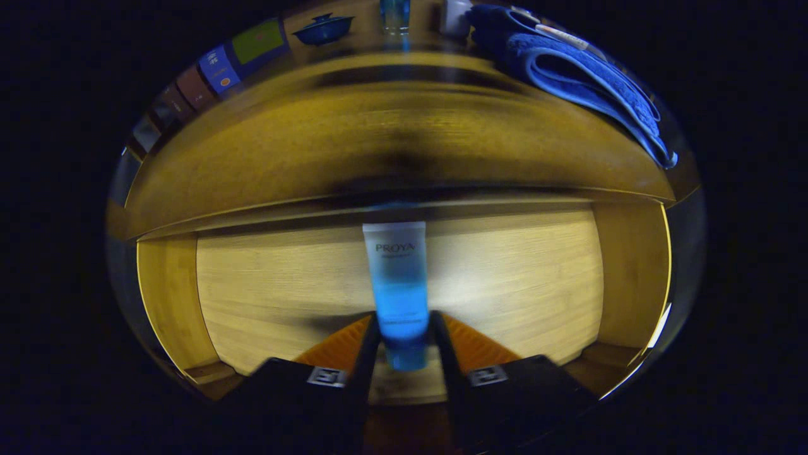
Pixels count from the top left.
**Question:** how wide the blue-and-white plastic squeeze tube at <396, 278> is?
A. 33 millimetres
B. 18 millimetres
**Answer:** A

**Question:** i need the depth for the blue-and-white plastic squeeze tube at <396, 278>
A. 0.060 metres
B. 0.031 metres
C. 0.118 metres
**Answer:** C

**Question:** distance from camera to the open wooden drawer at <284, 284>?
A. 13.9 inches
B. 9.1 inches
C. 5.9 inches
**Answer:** C

